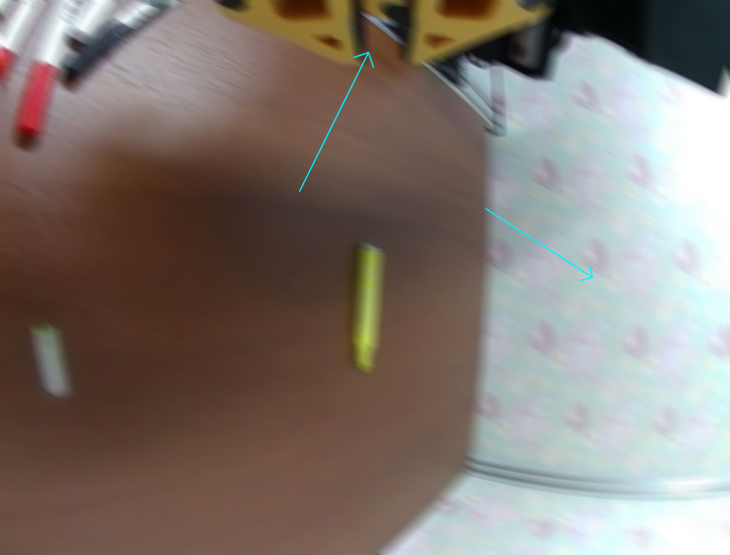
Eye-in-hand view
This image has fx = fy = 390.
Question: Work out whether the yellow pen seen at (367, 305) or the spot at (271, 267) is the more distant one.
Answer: The yellow pen seen at (367, 305).

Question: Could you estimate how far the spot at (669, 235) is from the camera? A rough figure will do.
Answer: 54cm.

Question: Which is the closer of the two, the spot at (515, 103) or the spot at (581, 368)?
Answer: The spot at (581, 368).

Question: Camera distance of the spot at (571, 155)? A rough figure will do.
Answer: 67cm.

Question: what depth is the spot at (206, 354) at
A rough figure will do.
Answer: 24cm.

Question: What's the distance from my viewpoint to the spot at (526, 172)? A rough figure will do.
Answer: 72cm.

